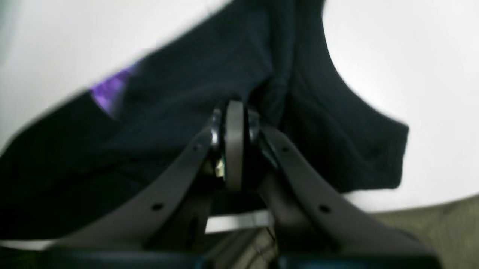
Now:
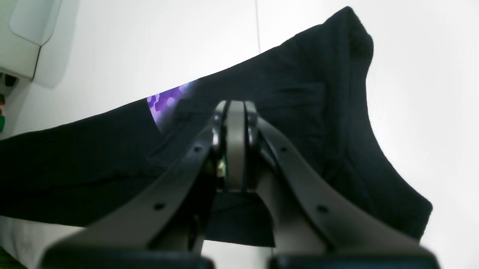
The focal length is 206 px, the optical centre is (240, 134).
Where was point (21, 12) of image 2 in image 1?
out of view
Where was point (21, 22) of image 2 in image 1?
out of view
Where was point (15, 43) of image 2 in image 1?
out of view
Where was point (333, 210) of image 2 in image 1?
on the gripper
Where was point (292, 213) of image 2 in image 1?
on the gripper
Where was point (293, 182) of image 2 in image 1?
on the gripper
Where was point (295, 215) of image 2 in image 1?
on the gripper
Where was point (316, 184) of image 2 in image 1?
on the gripper
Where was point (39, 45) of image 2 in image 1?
out of view
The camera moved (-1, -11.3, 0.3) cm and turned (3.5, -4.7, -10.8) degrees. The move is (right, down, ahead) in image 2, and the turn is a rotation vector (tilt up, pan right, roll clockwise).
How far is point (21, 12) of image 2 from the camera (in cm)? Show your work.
In image 1: out of view, so can't triangulate
Depth ≈ 50.4 cm
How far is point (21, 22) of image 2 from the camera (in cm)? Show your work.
In image 1: out of view, so can't triangulate
Depth ≈ 50.5 cm
